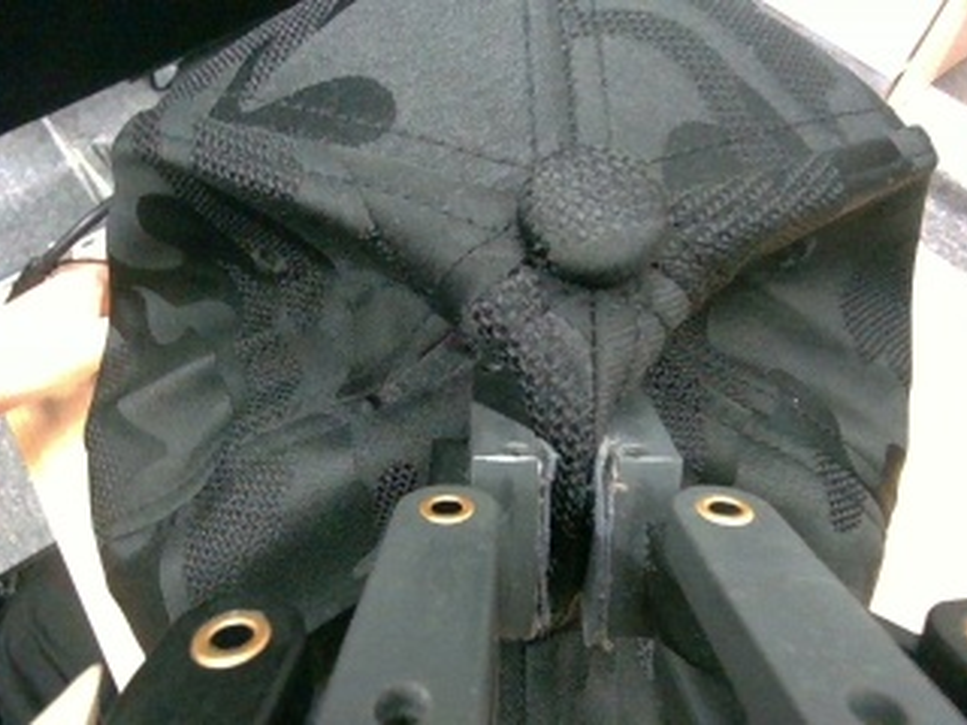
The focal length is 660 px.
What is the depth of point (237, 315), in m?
0.106
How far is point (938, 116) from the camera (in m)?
1.420
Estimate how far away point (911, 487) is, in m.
0.404
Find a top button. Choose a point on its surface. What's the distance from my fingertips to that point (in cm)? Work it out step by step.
Where the fingertips would meet: at (540, 400), depth ≈ 11.2 cm
Top button: at (590, 212), depth ≈ 8.2 cm
Forward = object depth − fingertip depth = 8.2 − 11.2 = -3.0 cm
Right of the fingertips ≈ 0.4 cm
Down from the fingertips ≈ -2.5 cm
Straight-line distance = √(forward² + right² + down²) = √((-3.0)² + 0.4² + (-2.5)²) = 3.9 cm
